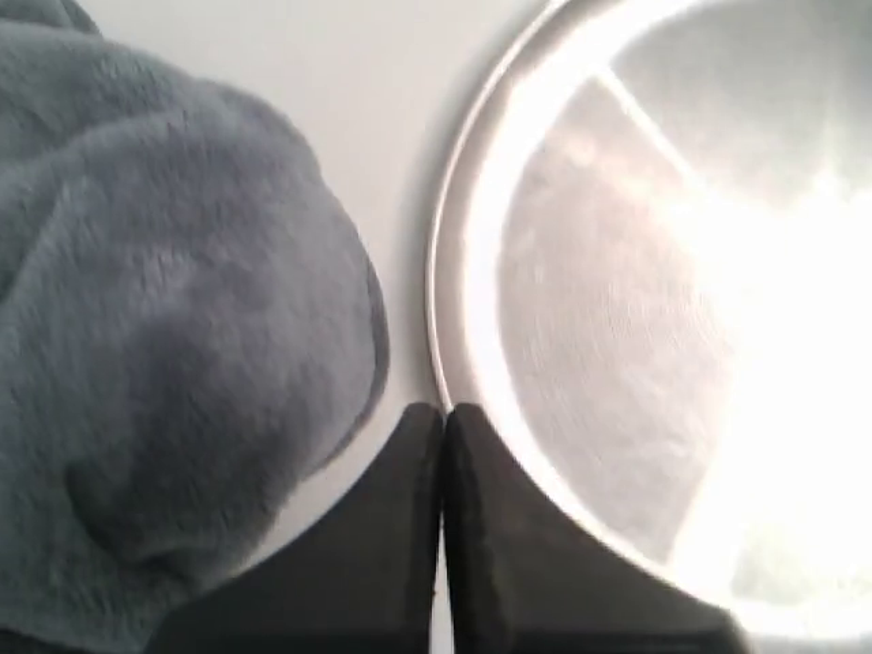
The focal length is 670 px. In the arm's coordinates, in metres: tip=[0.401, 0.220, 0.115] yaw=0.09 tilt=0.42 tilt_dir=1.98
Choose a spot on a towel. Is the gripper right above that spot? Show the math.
Towel: at (164, 314)
Where the gripper would land: (481, 405)
Offset right in the image ≈ -0.073 m
Offset up in the image ≈ 0.031 m
Image right, in the arm's axes = (cos(yaw), sin(yaw)) = (cos(0.09), sin(0.09)) = (0.996, 0.090)
Image up, in the arm's axes = (-sin(yaw), cos(yaw)) = (-0.090, 0.996)
Move = offset right × image right + offset up × image up = -0.073 × (0.996, 0.090) + 0.031 × (-0.090, 0.996) = (-0.075, 0.024) m
New position = tip + move = (0.401, 0.220) + (-0.075, 0.024) = (0.326, 0.244) m
Length of the move = √((-0.075)² + 0.024²) = 0.079 m
Lined up (within 0.02 m)? 0.079 ≥ 0.02, so no
